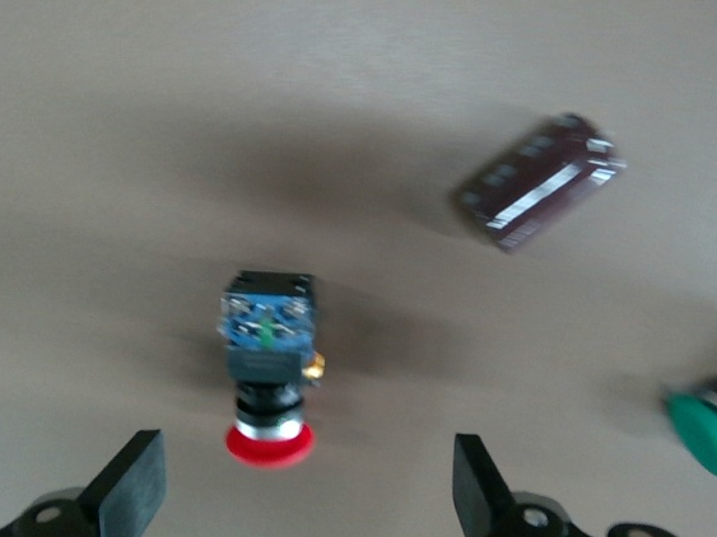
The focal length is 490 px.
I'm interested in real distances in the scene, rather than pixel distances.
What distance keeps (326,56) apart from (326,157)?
0.038 metres

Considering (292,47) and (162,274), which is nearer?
(292,47)

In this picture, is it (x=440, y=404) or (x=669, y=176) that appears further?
(x=440, y=404)

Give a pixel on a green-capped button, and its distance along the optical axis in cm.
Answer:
[708,433], 21.7 cm

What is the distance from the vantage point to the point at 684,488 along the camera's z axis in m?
0.252

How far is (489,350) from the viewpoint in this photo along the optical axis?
0.227m

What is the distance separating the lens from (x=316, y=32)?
0.184 metres

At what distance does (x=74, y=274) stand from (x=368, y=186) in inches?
5.33

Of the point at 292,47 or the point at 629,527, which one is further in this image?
the point at 292,47

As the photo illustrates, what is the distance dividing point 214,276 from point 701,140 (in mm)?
208

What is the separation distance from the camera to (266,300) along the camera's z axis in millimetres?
192

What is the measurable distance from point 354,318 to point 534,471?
4.82 inches

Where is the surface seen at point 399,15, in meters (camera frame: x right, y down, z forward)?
(0.015, -0.094, 0.182)

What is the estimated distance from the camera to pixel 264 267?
21.4cm

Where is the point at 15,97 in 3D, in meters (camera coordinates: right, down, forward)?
(-0.136, -0.068, 0.190)

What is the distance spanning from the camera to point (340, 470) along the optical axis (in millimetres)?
248

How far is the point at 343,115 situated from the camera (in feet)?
0.635

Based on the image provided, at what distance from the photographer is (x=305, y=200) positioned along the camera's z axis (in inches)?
8.05
